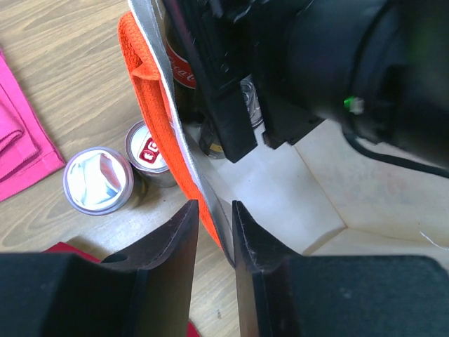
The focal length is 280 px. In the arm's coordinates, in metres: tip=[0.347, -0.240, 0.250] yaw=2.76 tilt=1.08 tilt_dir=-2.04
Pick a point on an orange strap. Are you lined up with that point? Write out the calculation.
Orange strap: pixel (142, 69)
Going straight down, the gripper lands at: (195, 218)
Error right in the image ≈ -0.041 m
Error up in the image ≈ 0.072 m
Image right, in the arm's axes = (cos(yaw), sin(yaw)) = (cos(2.76), sin(2.76)) = (-0.928, 0.372)
Image up, in the arm's axes = (-sin(yaw), cos(yaw)) = (-0.372, -0.928)
Move = error right × image right + error up × image up = -0.041 × (-0.928, 0.372) + 0.072 × (-0.372, -0.928) = (0.011, -0.082) m
Goal = tip + move = (0.347, -0.240) + (0.011, -0.082) = (0.358, -0.322) m
Length of the move = √(0.011² + (-0.082)²) = 0.083 m
Lined up (within 0.02 m)? 0.083 ≥ 0.02, so no
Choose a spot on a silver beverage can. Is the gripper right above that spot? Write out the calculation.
Silver beverage can: pixel (102, 182)
Going straight down, the gripper lands at: (195, 218)
Error right in the image ≈ -0.082 m
Error up in the image ≈ 0.023 m
Image right, in the arm's axes = (cos(yaw), sin(yaw)) = (cos(2.76), sin(2.76)) = (-0.928, 0.372)
Image up, in the arm's axes = (-sin(yaw), cos(yaw)) = (-0.372, -0.928)
Move = error right × image right + error up × image up = -0.082 × (-0.928, 0.372) + 0.023 × (-0.372, -0.928) = (0.068, -0.052) m
Goal = tip + move = (0.347, -0.240) + (0.068, -0.052) = (0.415, -0.292) m
Length of the move = √(0.068² + (-0.052)²) = 0.086 m
Lined up (within 0.02 m)? 0.086 ≥ 0.02, so no
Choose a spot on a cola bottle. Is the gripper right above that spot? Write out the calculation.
Cola bottle: pixel (184, 81)
Going straight down, the gripper lands at: (195, 218)
Error right in the image ≈ -0.019 m
Error up in the image ≈ 0.117 m
Image right, in the arm's axes = (cos(yaw), sin(yaw)) = (cos(2.76), sin(2.76)) = (-0.928, 0.372)
Image up, in the arm's axes = (-sin(yaw), cos(yaw)) = (-0.372, -0.928)
Move = error right × image right + error up × image up = -0.019 × (-0.928, 0.372) + 0.117 × (-0.372, -0.928) = (-0.026, -0.116) m
Goal = tip + move = (0.347, -0.240) + (-0.026, -0.116) = (0.321, -0.356) m
Length of the move = √((-0.026)² + (-0.116)²) = 0.119 m
Lined up (within 0.02 m)? 0.119 ≥ 0.02, so no
